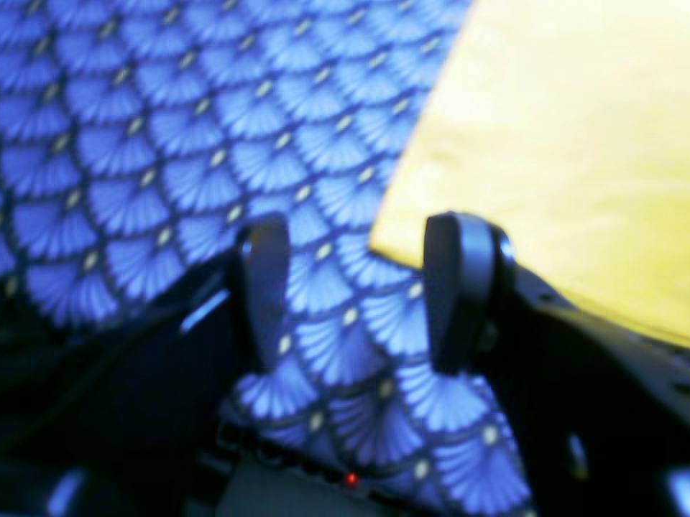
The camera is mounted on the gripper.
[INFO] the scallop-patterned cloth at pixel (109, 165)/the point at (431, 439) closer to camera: the point at (431, 439)
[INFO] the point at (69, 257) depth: 15.3 centimetres
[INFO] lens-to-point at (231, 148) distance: 17.2 centimetres
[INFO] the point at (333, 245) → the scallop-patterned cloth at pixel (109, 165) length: 9.9 centimetres
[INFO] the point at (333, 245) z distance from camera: 15.9 centimetres
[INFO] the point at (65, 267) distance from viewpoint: 15.2 centimetres
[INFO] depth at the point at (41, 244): 15.4 centimetres
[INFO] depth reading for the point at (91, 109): 17.4 centimetres
